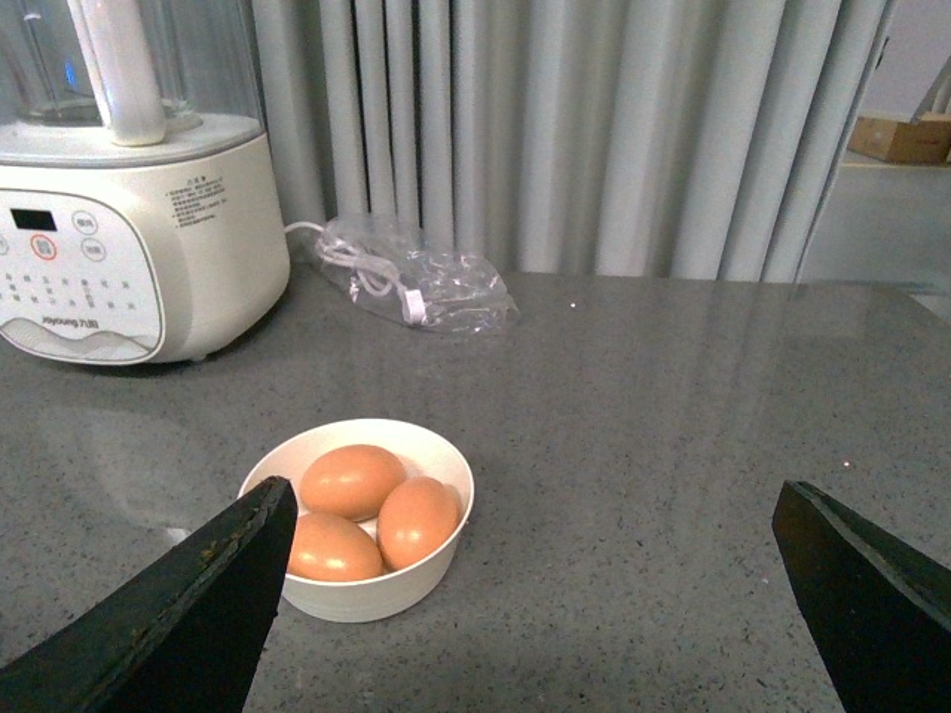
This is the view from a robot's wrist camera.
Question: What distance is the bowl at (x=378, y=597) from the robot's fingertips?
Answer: ~19.2 centimeters

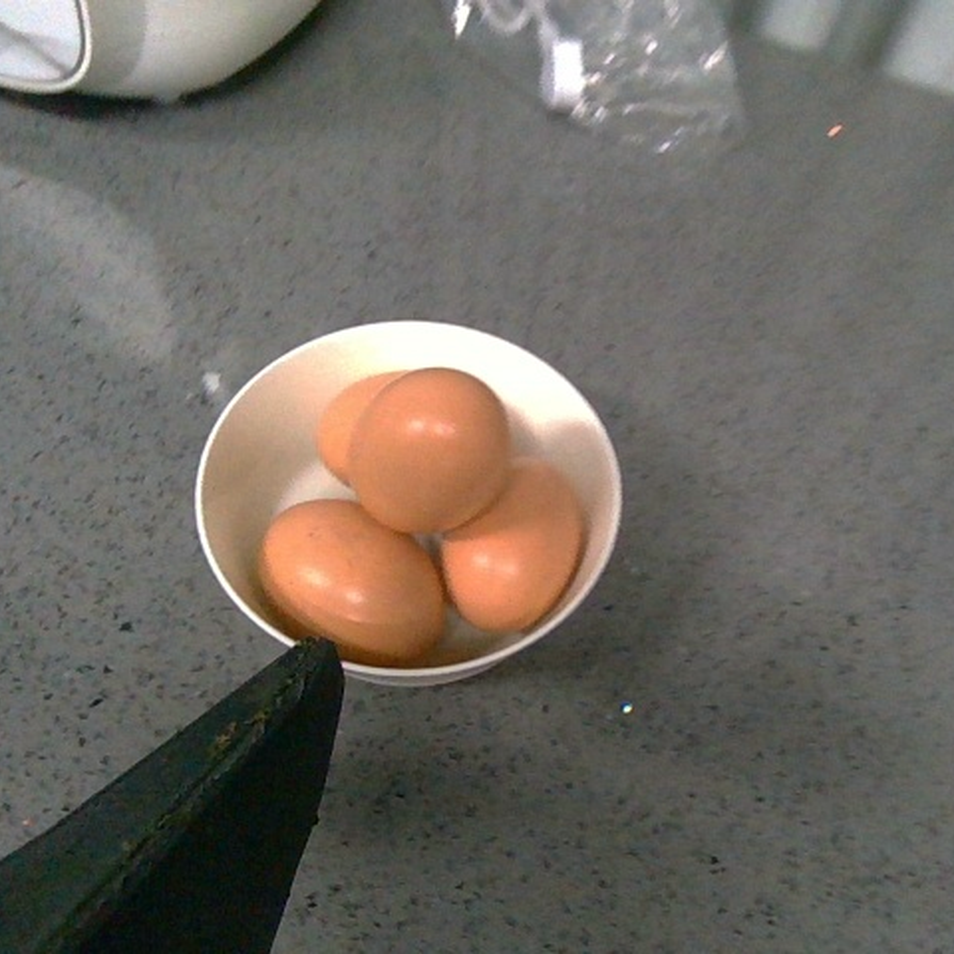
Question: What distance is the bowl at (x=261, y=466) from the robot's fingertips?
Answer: ~17.6 centimeters

